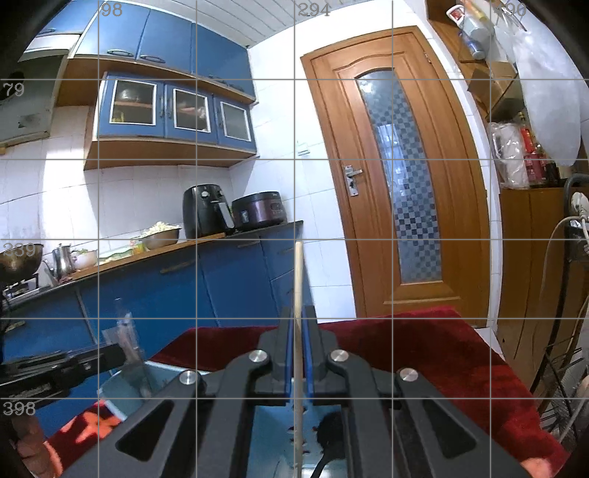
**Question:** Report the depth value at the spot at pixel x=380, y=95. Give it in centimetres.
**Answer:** 99.3 cm

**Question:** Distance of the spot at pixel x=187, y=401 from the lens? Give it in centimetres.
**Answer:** 5.2 cm

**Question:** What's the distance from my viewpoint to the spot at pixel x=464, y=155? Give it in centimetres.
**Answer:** 85.4 cm

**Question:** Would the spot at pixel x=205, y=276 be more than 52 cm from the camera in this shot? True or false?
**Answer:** true

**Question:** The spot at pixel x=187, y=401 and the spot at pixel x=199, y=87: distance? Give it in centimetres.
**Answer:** 149.5 cm

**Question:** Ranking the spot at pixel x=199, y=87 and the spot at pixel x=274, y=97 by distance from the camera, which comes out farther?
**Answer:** the spot at pixel x=274, y=97

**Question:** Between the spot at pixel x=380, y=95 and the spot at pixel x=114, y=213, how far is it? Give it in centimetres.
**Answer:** 159.6 cm

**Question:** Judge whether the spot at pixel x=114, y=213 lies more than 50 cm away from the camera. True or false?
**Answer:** true

